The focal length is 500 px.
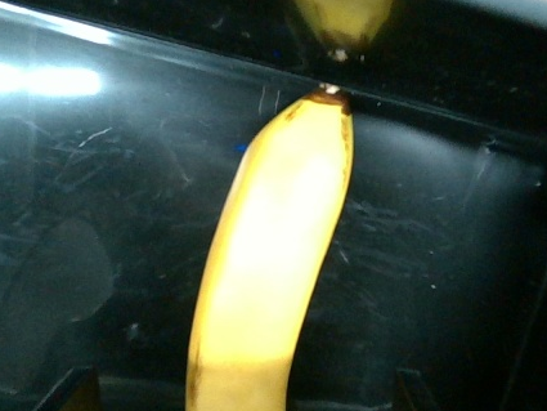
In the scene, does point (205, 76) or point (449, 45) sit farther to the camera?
point (205, 76)

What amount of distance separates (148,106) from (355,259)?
9.4 cm

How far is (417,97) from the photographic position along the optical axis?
0.17 meters

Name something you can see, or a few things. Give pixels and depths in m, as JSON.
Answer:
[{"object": "banana", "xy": [273, 282], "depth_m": 0.151}, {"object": "glossy box floor", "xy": [17, 218], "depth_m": 0.184}]

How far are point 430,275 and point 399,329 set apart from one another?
0.079 feet

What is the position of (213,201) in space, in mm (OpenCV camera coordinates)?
(-22, -1, 184)

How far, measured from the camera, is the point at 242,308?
0.15 metres

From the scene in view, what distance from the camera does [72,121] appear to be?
179mm

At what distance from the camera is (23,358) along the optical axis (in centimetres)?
19.1

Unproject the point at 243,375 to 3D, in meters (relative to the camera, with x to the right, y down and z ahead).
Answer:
(-0.009, 0.053, 0.155)

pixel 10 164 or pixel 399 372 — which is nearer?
pixel 399 372

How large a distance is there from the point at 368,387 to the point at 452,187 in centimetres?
8.4

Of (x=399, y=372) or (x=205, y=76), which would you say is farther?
(x=205, y=76)

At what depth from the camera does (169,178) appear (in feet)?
0.60

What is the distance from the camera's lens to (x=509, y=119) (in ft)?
0.56

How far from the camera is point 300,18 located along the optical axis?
0.382ft

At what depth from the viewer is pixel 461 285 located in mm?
190

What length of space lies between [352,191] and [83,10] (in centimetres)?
11.0
